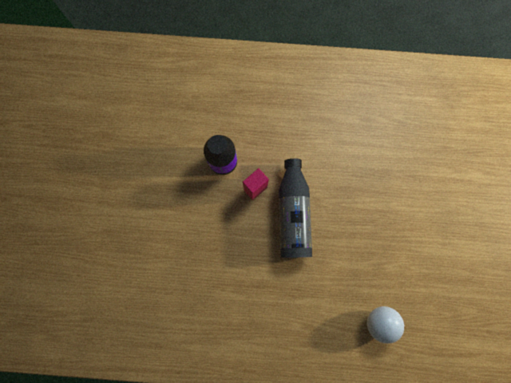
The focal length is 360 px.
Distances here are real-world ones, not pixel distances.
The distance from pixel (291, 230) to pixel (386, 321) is 200 mm.
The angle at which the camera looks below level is 81 degrees.
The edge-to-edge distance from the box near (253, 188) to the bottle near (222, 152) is 39 mm.
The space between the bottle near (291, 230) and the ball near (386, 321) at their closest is 128 mm.
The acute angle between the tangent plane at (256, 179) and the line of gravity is 90 degrees.
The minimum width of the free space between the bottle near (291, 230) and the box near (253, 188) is 19 mm.
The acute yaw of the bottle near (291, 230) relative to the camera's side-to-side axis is 89 degrees.
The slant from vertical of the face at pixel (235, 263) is 90 degrees.
